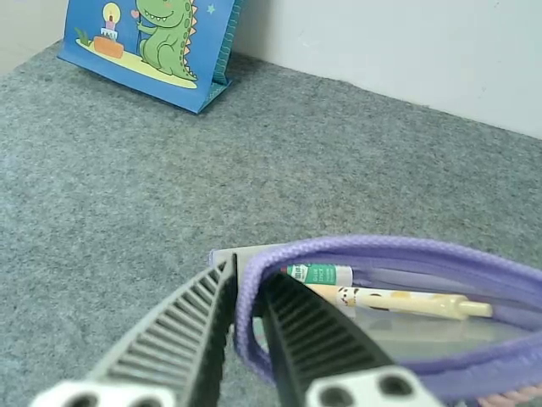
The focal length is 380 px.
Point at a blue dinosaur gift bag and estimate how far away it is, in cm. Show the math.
Position in the image: (166, 48)
Endpoints: (65, 33), (228, 57)
Size in the image = √((228 - 65)² + (57 - 33)²) = 165 px
True size ≈ 19.5 cm
Distance = focal length × true size / size in the image = 380 × 19.5 / 165 = 44.9 cm
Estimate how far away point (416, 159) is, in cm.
42.1
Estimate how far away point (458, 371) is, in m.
0.123
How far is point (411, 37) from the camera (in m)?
0.441
